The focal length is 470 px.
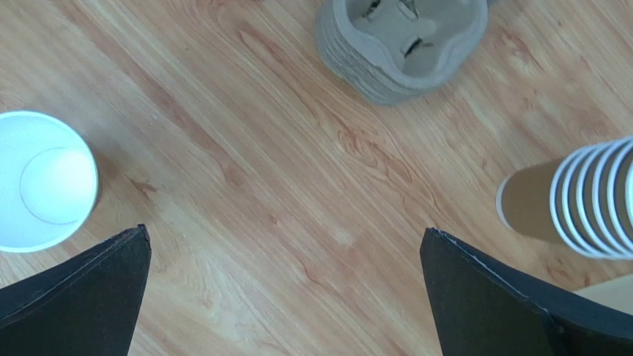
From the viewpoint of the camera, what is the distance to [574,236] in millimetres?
363

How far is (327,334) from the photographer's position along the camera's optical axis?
418mm

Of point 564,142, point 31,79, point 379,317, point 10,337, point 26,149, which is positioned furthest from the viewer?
point 564,142

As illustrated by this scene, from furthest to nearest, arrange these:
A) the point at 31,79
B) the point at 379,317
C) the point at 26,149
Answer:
the point at 379,317 > the point at 31,79 > the point at 26,149

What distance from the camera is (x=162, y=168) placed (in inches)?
15.37

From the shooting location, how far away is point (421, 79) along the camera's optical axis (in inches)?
13.45

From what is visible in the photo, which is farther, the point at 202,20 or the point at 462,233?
the point at 462,233

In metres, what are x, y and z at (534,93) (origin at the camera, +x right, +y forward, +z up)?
(0.216, 0.484, 0.084)

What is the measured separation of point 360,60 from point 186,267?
218 mm

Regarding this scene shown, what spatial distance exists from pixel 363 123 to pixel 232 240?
0.158 metres

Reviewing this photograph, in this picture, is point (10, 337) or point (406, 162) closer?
point (10, 337)

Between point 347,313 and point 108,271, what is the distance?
33.5 centimetres

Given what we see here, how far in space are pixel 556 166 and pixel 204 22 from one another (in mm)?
313

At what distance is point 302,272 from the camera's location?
0.415 metres

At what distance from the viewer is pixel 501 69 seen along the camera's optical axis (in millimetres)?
476

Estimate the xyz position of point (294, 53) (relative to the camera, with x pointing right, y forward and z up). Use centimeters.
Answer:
(-2.1, 42.5, 11.1)

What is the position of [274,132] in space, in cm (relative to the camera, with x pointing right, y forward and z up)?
(-3.8, 41.6, 4.0)

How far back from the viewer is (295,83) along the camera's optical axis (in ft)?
1.389

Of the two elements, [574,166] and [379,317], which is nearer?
[574,166]

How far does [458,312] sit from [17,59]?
15.48 inches

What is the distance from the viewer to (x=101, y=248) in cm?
11.9

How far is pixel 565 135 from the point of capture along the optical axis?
0.490 metres

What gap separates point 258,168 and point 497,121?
238 millimetres
